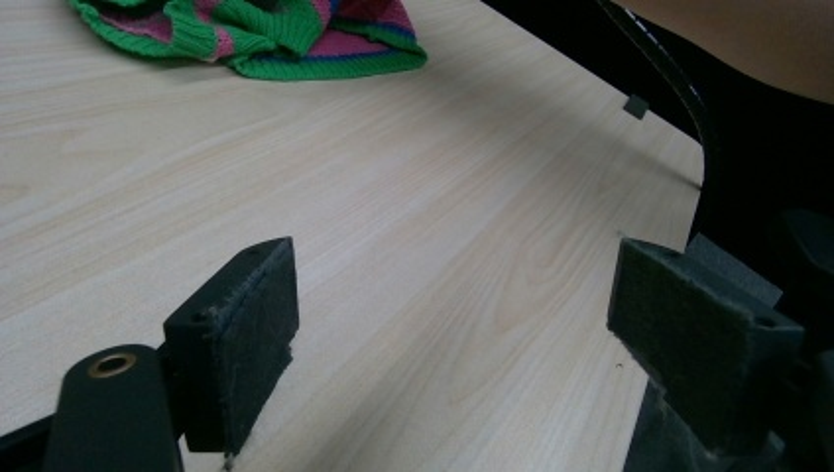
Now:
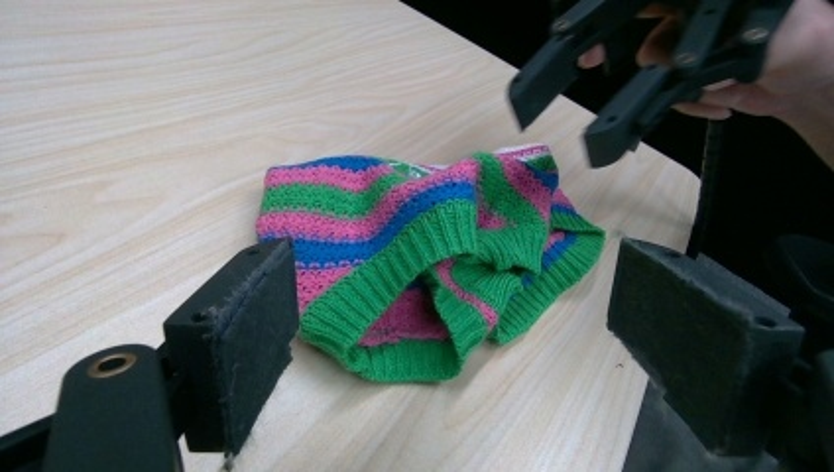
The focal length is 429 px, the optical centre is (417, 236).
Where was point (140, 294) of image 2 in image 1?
[116, 255]
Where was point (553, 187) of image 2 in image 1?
moved
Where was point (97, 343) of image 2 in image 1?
[68, 308]
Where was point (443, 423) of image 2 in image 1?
[447, 398]
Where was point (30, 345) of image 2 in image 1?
out of view
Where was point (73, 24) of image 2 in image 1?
out of view
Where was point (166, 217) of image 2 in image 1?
[145, 171]
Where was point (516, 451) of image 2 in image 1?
[523, 427]
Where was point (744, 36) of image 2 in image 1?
moved
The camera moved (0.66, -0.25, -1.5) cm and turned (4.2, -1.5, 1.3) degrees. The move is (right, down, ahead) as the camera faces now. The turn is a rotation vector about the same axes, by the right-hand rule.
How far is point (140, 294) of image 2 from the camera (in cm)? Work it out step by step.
Same point in image 1: (116, 255)
Lens distortion: small
With the camera's turn undone = (116, 255) rotated by (-4.2, 1.5, -1.3) degrees = (131, 293)
Shift in x = 131 − 140 = -9 px, too small to triangulate
Depth ≈ 16.9 cm
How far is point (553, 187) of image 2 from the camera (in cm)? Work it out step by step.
Same point in image 1: it moved, so can't triangulate
Depth ≈ 22.8 cm
